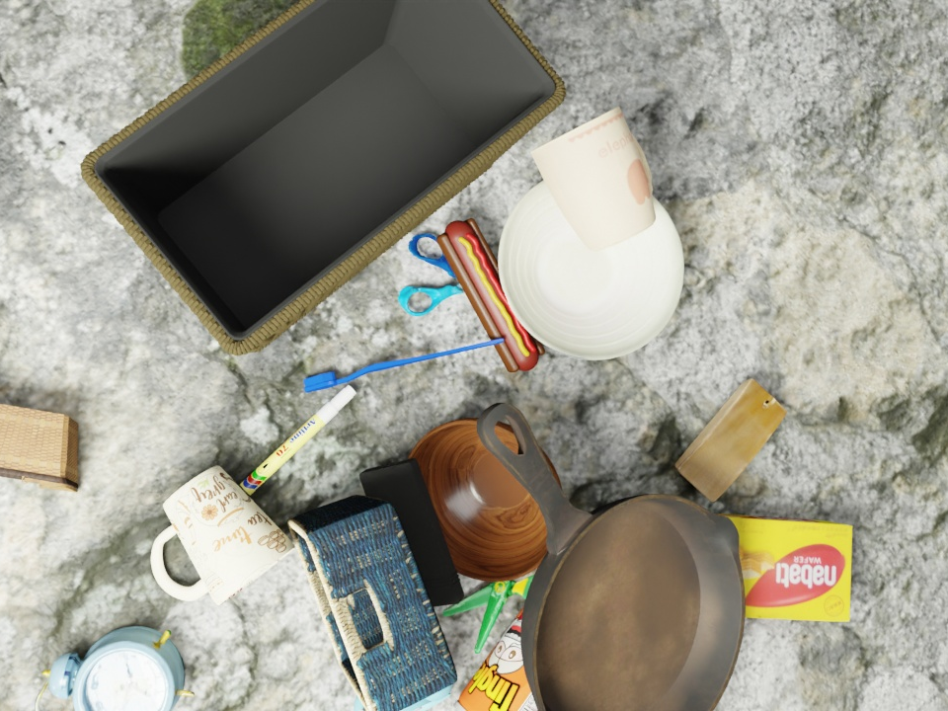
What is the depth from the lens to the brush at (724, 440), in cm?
86.5
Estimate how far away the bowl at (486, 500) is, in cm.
80.5
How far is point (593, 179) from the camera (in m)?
0.75
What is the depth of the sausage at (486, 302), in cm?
83.6
